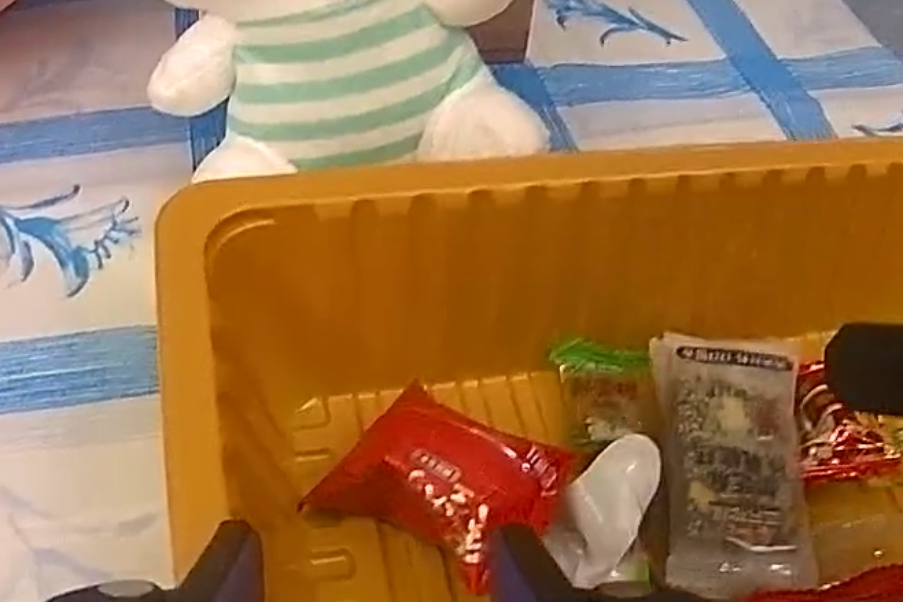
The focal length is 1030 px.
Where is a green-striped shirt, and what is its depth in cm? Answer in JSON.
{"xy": [349, 78], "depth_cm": 30.5}
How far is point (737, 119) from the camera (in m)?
0.40
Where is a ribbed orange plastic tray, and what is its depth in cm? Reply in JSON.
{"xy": [546, 174], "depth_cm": 27.1}
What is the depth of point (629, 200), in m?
0.28
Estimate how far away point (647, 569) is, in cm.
25.4
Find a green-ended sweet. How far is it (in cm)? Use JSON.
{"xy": [601, 373], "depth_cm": 29.4}
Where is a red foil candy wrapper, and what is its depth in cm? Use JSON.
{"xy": [443, 479], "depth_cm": 25.1}
